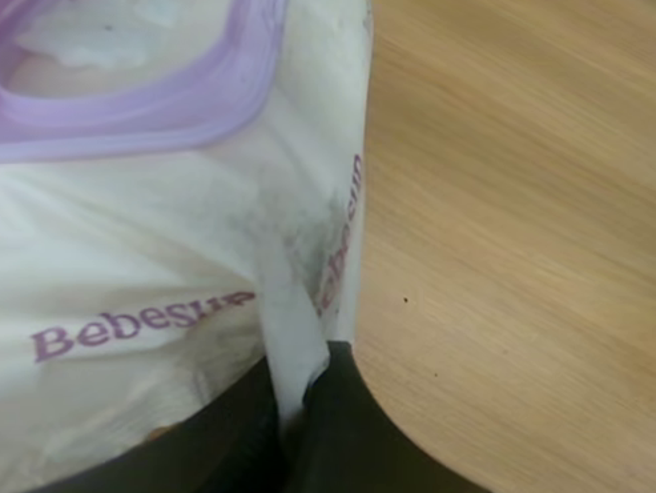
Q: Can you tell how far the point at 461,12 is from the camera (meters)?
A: about 0.312 m
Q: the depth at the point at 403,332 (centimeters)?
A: about 19.6 cm
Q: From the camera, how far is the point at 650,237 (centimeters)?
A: about 25.4 cm
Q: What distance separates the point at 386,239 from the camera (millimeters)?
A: about 215 mm
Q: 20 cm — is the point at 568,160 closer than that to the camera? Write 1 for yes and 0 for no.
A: 0
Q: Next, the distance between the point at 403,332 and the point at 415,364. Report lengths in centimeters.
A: about 1.3 cm
